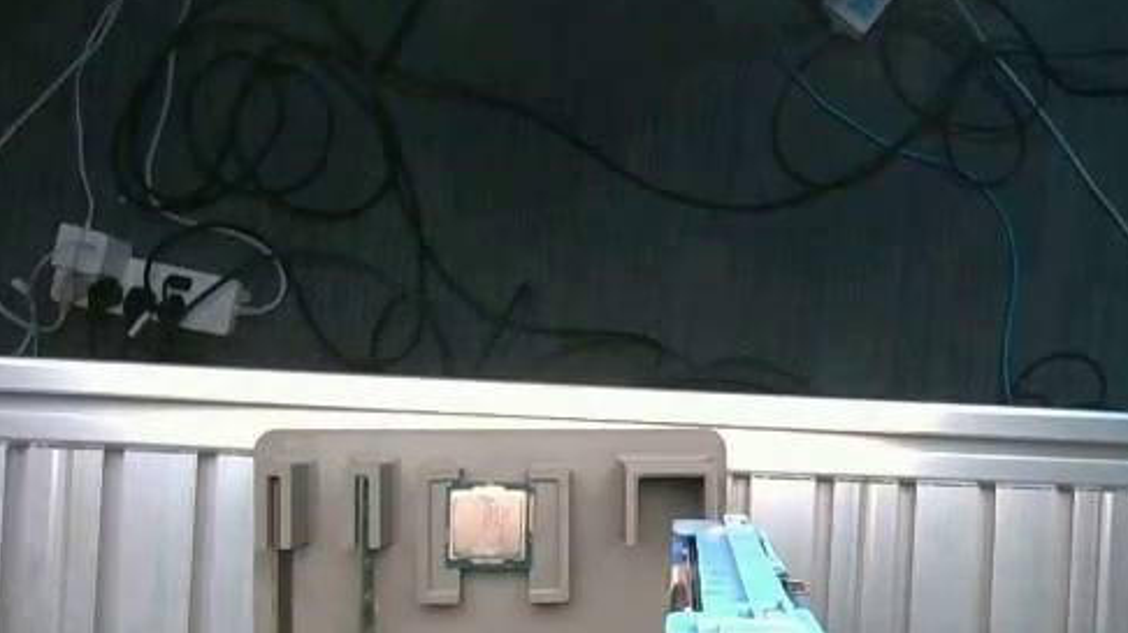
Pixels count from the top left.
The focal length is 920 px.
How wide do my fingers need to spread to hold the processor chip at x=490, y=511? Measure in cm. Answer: It's about 3.5 centimetres across.
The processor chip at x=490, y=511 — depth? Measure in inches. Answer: Roughly 15.7 inches from the viewpoint.
